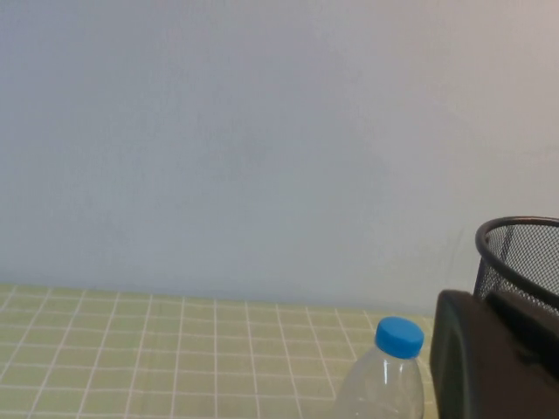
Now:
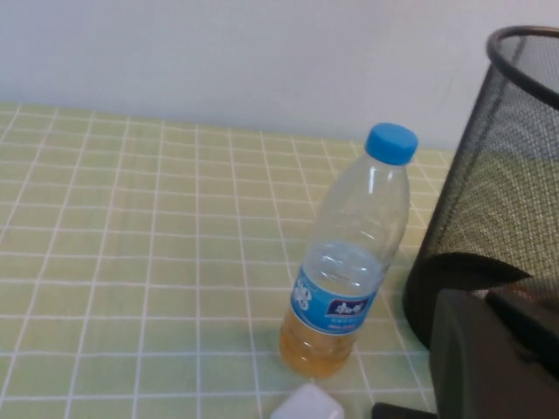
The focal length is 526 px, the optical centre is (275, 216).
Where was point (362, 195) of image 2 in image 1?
[377, 385]
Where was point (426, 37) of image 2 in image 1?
[424, 214]
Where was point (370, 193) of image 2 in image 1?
[386, 383]
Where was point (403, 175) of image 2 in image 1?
[413, 367]
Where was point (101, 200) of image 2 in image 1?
[124, 383]
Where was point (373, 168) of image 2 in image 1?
[385, 361]
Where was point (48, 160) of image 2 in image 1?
[75, 343]
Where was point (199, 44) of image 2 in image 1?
[219, 229]
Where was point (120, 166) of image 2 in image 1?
[143, 346]
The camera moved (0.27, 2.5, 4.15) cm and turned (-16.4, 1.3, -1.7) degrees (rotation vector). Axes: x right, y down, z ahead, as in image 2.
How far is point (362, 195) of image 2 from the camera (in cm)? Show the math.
Match in image 1: (377, 385)
Lens distortion: small
Without the rotation = (377, 385) rotated by (16.4, -1.3, 1.7) degrees = (357, 231)
Shift in y = 231 - 195 = 36 px
Pixels from centre = 231 - 216 = 15 px
Depth = (focal length * move down - pixels from centre * move ahead) / shift = (526 * 2.5 - 15 * 4.15) / 36 = (1315 - 62.25) / 36 = 1252.75 / 36 = 34.8 cm
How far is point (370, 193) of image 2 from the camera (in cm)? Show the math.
Match in image 1: (386, 383)
Lens distortion: small
Without the rotation = (386, 383) rotated by (16.4, -1.3, 1.7) degrees = (366, 230)
Shift in y = 230 - 193 = 37 px
Pixels from centre = 230 - 216 = 14 px
Depth = (focal length * move down - pixels from centre * move ahead) / shift = (526 * 2.5 - 14 * 4.15) / 37 = (1315 - 58.1) / 37 = 1256.9 / 37 = 34.0 cm
